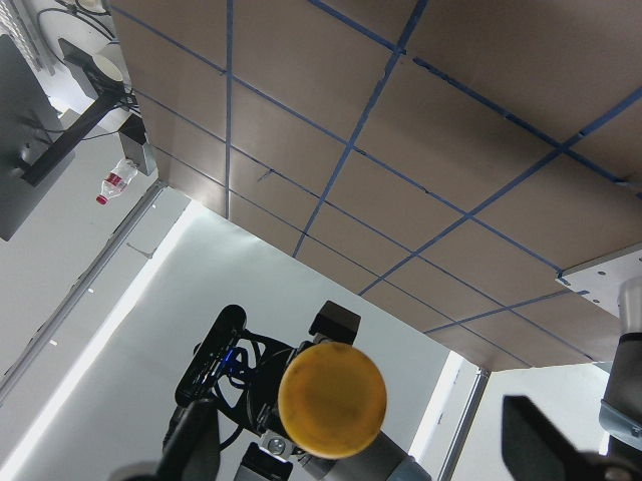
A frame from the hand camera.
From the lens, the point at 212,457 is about 14 centimeters away.
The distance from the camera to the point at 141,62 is 89 centimeters.
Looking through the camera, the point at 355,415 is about 16 centimeters away.
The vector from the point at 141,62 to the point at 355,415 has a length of 91 centimeters.
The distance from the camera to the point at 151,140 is 120 centimeters.
